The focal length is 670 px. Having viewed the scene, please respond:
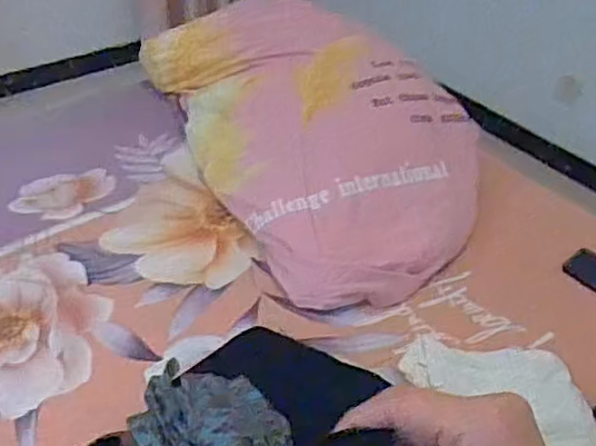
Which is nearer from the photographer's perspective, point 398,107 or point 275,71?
point 398,107

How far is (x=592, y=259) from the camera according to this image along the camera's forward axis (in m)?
1.311

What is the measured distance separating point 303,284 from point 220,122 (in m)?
0.489

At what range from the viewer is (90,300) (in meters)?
1.229

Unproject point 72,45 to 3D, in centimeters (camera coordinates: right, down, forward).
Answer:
(-93.0, -73.5, 274.2)

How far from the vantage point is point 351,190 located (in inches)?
50.90

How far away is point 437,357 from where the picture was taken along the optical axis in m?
1.121

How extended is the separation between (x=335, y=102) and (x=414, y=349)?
549 millimetres

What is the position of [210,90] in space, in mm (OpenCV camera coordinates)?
(-210, -319, 1606)

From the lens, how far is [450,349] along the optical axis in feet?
3.687

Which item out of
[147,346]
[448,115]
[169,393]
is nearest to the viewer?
[169,393]

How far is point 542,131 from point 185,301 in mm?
1630

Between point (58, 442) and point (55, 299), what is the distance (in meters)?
0.299

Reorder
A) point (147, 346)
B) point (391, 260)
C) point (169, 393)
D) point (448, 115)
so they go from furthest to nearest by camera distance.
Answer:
point (448, 115) > point (391, 260) > point (147, 346) > point (169, 393)

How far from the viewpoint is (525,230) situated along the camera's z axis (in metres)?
1.503

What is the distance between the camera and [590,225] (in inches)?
54.93

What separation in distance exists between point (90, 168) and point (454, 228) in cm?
81.6

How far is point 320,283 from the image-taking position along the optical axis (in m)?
1.225

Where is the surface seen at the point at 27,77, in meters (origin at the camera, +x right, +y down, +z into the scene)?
(-1.089, -0.586, 2.669)

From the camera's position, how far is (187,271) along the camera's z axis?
1.306 meters

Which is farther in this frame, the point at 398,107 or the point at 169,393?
the point at 398,107

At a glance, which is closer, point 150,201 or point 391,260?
point 391,260

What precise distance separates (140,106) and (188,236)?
538 millimetres
